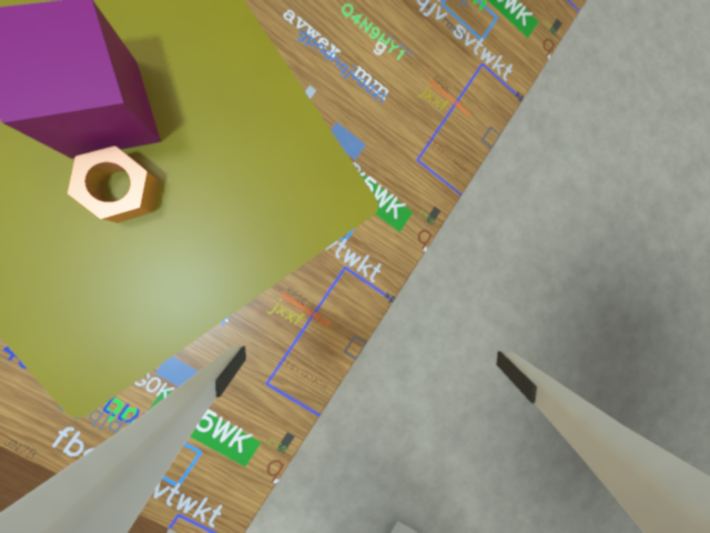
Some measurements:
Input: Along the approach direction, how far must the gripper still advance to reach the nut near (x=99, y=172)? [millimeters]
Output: 80 millimeters
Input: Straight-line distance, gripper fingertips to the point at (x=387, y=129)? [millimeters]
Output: 184 millimeters
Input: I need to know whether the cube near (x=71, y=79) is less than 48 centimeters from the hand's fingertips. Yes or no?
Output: yes
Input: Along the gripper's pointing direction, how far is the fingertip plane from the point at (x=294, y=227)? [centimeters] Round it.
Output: 11 centimeters
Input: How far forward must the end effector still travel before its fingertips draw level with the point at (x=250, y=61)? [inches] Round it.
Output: 5 inches
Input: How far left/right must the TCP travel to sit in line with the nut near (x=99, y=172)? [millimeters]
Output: left: 166 millimeters
